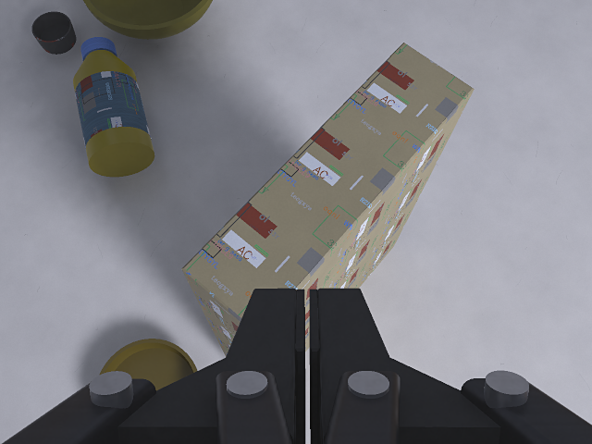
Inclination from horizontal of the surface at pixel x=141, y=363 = 0 deg
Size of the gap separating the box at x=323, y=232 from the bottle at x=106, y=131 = 6.2 in
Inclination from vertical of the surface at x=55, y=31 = 90 deg
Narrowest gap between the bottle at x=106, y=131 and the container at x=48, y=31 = 1.3 in
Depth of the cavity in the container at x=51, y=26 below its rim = 0.6 in
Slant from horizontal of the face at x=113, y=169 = 90 deg
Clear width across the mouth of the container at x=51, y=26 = 1.3 in
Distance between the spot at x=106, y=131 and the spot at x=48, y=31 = 6.8 in
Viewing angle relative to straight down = 23 deg
